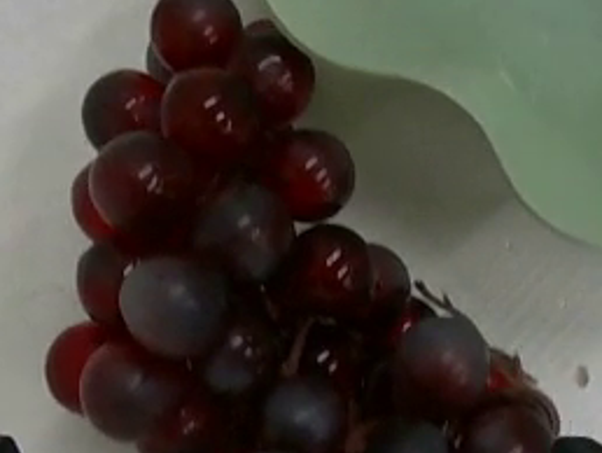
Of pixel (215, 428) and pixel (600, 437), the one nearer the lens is pixel (215, 428).
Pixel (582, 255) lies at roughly 249mm from the camera.
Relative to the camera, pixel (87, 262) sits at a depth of 182mm.
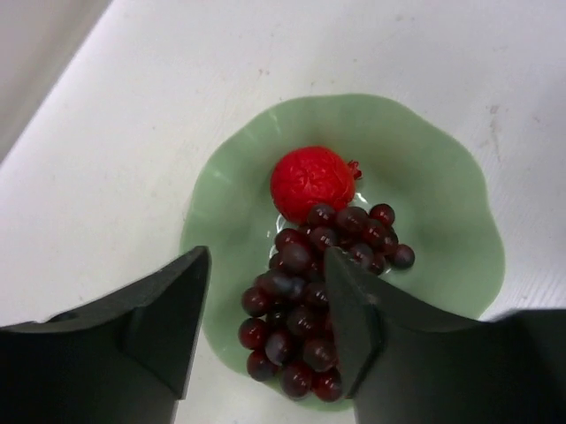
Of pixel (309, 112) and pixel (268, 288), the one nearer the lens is pixel (268, 288).
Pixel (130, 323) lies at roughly 73mm from the camera.
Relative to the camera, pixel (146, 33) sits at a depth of 404mm.
